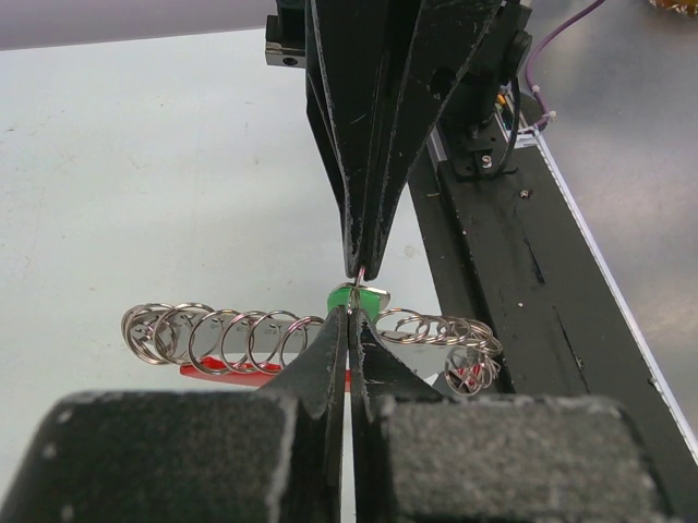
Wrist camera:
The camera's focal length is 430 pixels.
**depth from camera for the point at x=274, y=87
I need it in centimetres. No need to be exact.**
55 cm.

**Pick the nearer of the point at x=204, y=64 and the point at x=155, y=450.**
The point at x=155, y=450.

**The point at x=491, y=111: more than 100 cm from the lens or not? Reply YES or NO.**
NO.

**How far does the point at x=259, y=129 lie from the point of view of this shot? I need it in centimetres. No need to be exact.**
51 cm.

